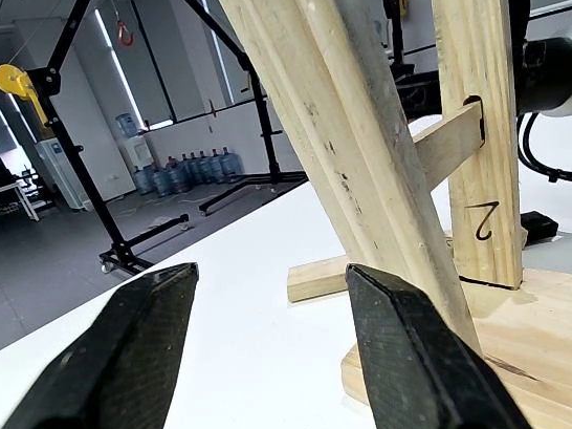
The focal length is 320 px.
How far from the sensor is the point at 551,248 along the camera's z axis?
28.5 cm

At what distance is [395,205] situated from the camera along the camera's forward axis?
0.111m

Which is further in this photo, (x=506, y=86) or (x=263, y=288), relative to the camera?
(x=263, y=288)

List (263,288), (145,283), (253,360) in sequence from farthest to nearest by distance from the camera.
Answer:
1. (263,288)
2. (253,360)
3. (145,283)

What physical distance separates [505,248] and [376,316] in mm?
177

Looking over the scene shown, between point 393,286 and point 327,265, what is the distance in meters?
0.238

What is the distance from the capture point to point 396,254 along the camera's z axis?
0.398 ft

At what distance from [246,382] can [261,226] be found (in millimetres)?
302

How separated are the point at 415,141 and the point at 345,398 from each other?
0.156m

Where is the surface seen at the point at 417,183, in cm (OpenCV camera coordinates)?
(4.5, -1.0, 11.1)

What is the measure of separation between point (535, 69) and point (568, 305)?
15.6 cm

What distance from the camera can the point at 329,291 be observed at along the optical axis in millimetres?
297

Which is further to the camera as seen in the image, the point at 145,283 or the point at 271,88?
the point at 271,88

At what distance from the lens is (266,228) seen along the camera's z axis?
49.3 cm

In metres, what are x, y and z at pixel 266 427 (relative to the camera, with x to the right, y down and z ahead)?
(-0.012, 0.132, 0.185)

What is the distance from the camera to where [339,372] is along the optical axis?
0.694ft

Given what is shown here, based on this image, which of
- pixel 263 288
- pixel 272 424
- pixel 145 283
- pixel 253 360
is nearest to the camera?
pixel 145 283

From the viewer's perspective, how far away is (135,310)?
0.065 meters

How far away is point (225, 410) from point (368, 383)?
163 millimetres

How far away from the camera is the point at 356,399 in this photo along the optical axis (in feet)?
0.617

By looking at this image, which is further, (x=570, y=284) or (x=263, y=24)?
(x=570, y=284)

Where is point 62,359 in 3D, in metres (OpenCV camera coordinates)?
(-0.040, 0.026, 0.053)

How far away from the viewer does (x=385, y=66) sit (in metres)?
0.099
